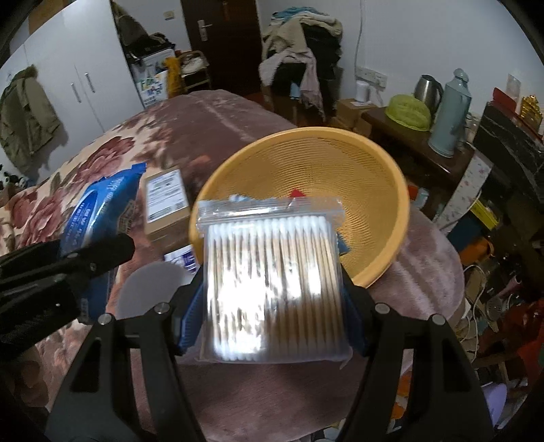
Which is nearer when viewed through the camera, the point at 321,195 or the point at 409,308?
the point at 409,308

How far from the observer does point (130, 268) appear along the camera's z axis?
0.32 metres

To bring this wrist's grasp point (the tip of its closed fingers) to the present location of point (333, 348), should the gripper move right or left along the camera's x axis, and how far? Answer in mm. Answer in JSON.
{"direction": "right", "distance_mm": 27}

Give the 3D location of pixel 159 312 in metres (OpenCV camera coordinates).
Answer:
(-0.043, 0.038, 0.069)

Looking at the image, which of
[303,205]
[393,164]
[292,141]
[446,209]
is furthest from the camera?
[446,209]

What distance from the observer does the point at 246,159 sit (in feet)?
1.09

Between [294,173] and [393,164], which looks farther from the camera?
[294,173]

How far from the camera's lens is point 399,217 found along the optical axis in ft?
0.59

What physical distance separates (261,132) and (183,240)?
1.149ft

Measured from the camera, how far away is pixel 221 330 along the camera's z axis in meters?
0.08

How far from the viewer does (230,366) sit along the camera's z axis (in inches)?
8.64

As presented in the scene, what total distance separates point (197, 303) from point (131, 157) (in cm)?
68.3

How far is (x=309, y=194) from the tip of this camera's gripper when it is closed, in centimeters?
25.2

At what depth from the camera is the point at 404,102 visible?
724 mm

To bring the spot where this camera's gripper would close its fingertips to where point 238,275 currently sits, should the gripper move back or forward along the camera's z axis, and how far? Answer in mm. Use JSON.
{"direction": "back", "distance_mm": 36}

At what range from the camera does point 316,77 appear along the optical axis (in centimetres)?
113.2

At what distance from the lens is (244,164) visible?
333 millimetres

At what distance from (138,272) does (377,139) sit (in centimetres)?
107.1

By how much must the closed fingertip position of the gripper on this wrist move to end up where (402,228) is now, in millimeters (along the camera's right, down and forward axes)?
(127, -25, 42)

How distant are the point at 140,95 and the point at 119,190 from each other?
1741 millimetres

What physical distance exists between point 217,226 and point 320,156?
264 mm

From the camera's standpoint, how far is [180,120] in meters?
0.65

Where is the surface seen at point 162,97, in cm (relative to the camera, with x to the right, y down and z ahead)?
(-83.6, -93.8, 130.1)

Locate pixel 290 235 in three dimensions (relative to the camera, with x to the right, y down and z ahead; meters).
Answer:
(0.010, 0.009, 0.099)

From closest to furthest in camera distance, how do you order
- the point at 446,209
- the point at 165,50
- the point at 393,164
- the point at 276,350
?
the point at 276,350 → the point at 393,164 → the point at 446,209 → the point at 165,50

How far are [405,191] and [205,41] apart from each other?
232.6 cm
